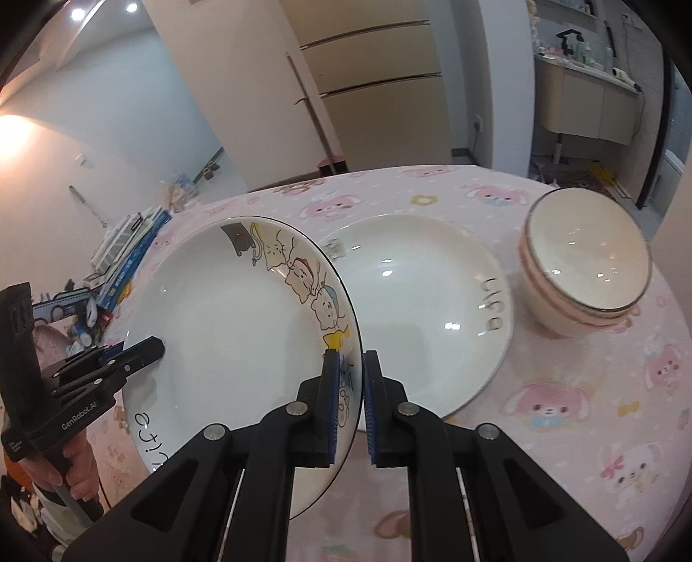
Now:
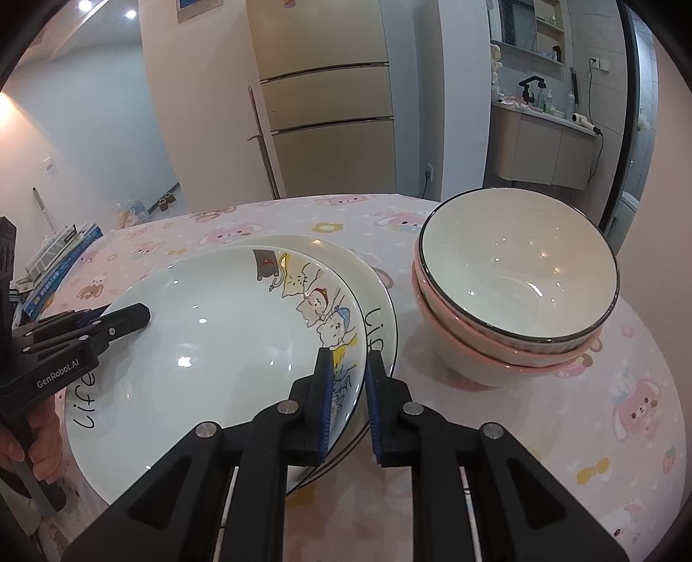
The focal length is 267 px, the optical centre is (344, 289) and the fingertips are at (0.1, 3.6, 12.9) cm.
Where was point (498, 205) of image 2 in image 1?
[572, 203]
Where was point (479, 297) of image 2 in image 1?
[558, 270]
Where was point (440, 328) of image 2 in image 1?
[535, 291]
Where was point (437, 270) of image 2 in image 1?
[536, 253]
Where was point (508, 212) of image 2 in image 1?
[578, 207]
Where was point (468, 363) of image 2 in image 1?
[551, 319]
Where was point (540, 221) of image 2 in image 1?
[598, 215]
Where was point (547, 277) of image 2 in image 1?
[603, 257]
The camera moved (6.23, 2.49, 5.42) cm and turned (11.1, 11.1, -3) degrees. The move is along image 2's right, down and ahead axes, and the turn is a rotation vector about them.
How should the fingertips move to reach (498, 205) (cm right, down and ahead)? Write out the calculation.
Match in image 1: (572, 203)
Lens distortion: too large to triangulate
Estimated depth ~ 14.7 cm
Right of the camera ~ 10.1 cm
Down from the camera ~ -5.5 cm
Offset = (right, down, depth) - fingertips = (10.1, -5.5, 14.7) - (0.1, 3.6, 12.9) = (10.0, -9.1, 1.8) cm
If I closed now, would that point be between the fingertips? no
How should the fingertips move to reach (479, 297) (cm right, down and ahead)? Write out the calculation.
Match in image 1: (558, 270)
Lens distortion: too large to triangulate
Estimated depth ~ 13.8 cm
Right of the camera ~ 7.7 cm
Down from the camera ~ 0.5 cm
Offset = (right, down, depth) - fingertips = (7.7, 0.5, 13.8) - (0.1, 3.6, 12.9) = (7.6, -3.1, 0.9) cm
If I closed now, would that point be between the fingertips? no
